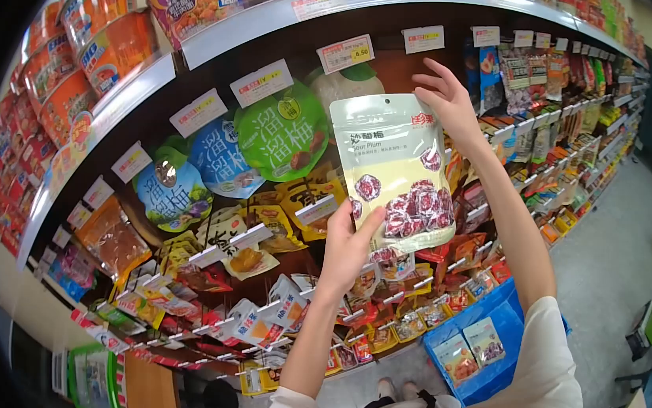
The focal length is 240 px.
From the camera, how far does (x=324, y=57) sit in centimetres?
29.4

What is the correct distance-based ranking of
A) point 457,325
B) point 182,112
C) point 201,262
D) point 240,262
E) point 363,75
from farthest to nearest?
point 457,325 → point 240,262 → point 201,262 → point 363,75 → point 182,112

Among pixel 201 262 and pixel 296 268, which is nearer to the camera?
pixel 201 262

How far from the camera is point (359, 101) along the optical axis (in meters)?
0.325

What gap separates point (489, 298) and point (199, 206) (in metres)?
1.067

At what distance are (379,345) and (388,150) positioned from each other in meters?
1.269

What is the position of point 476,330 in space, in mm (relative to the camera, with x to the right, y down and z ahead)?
(719, 612, 889)

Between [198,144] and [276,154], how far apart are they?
0.151 meters

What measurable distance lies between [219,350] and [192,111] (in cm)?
112.6

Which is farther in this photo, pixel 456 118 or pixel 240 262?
pixel 240 262

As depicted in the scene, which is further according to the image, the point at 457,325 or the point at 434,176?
the point at 457,325

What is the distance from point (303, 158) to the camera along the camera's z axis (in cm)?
44.8

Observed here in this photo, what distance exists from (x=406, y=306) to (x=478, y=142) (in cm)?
108.2

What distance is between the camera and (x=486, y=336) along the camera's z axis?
84.0 centimetres

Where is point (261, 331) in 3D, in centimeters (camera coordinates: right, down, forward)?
(-24.4, 45.6, 77.5)

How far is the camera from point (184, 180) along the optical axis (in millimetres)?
381

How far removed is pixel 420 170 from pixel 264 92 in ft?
0.809

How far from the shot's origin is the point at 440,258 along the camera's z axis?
31.09 inches

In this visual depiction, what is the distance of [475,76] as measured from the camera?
1.676 ft

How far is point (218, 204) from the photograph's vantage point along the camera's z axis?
2.003 feet

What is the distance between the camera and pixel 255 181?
45.8 cm

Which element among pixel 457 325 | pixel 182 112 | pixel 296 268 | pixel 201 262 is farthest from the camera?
pixel 457 325

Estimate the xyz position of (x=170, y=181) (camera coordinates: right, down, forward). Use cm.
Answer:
(-28.1, -4.3, 36.8)
